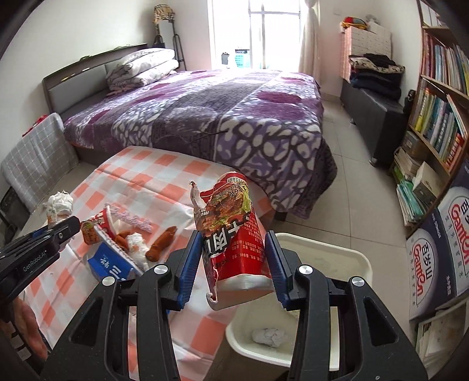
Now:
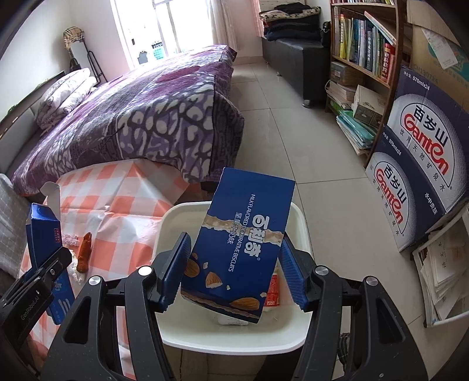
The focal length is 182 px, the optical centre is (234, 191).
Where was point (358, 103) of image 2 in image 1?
[420, 179]
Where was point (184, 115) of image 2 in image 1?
[294, 148]
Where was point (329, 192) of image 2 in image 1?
[374, 252]
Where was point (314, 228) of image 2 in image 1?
hidden
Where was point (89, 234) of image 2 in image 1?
[175, 227]
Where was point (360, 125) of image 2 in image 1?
[416, 200]
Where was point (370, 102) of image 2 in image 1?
[430, 182]
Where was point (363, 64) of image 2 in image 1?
[433, 143]
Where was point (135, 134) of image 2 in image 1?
[238, 144]
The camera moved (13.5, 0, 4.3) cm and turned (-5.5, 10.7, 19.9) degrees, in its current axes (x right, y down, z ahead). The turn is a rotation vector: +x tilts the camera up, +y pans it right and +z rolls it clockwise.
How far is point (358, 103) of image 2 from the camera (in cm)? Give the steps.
Match in image 1: (420, 179)
Lens distortion: too large to triangulate
Depth ~ 49.8 cm
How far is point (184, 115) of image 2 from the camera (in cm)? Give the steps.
Match in image 1: (294, 148)
Lens distortion: too large to triangulate
Depth ~ 38.3 cm
